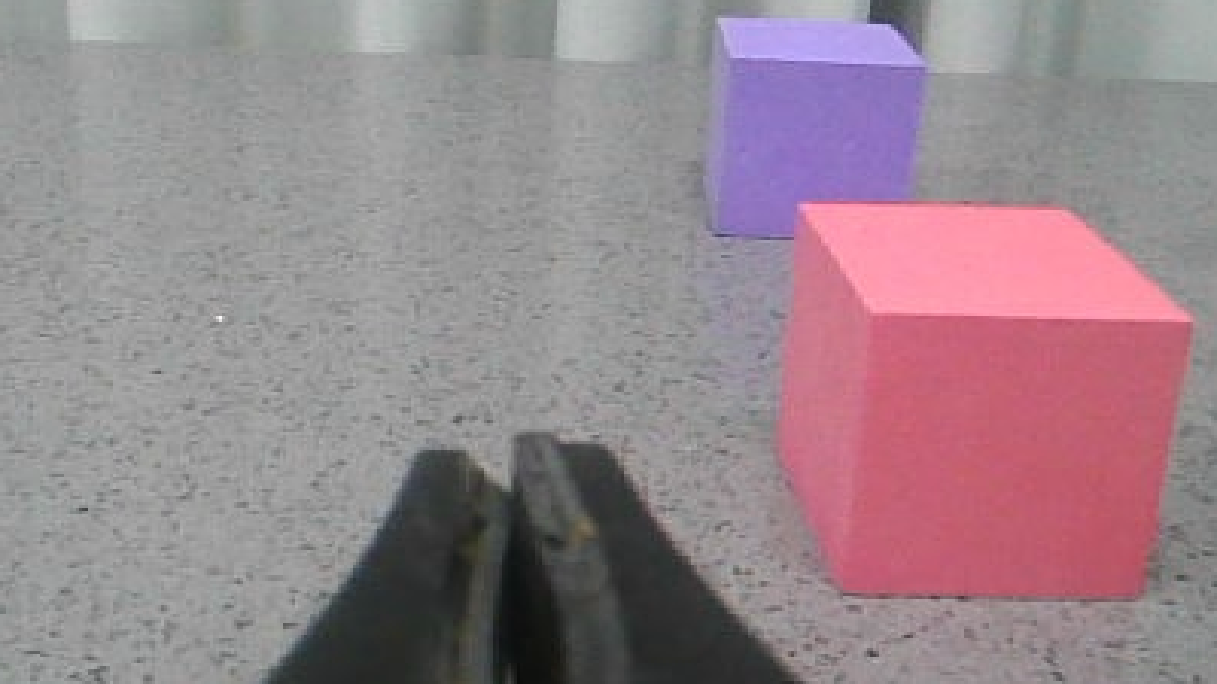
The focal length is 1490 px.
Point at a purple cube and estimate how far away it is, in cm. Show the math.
Pixel: (816, 98)
Endpoints: (711, 125), (918, 133)
Size in the image = √((918 - 711)² + (133 - 125)²) = 207 px
Actual size ≈ 6.4 cm
Distance from the camera = focal length · actual size / size in the image = 1490 · 6.4 / 207 = 46.1 cm
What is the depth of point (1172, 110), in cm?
64.3
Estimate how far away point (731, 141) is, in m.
0.470
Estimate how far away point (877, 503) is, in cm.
28.3
